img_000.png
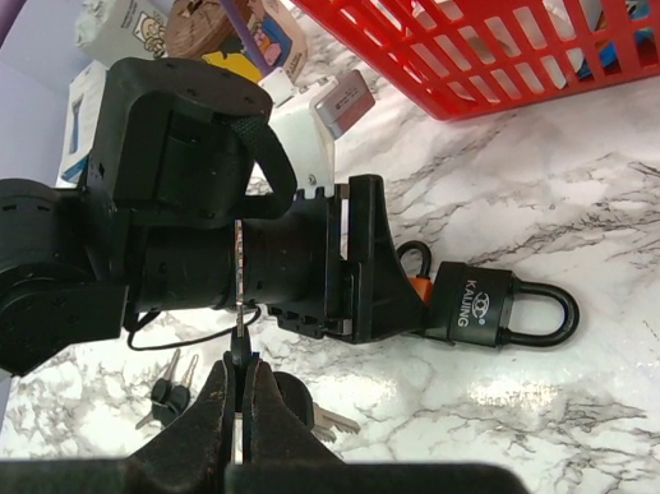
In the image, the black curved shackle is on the right.
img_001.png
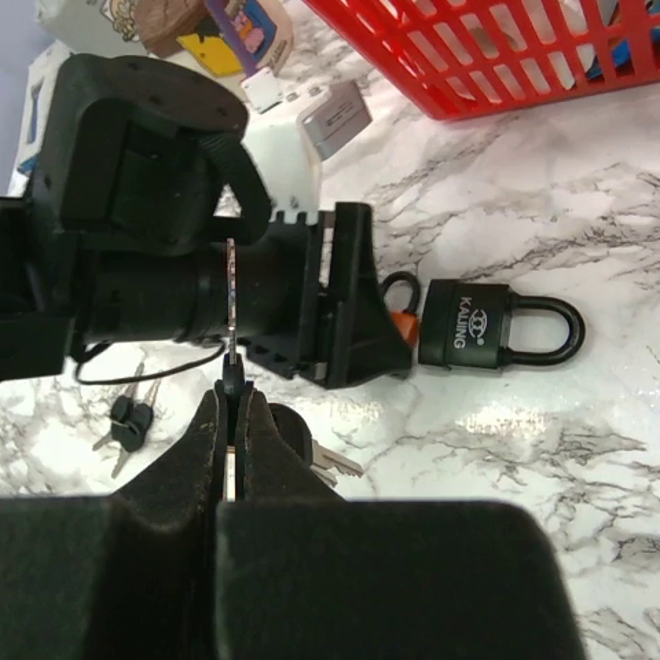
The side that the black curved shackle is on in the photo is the right.
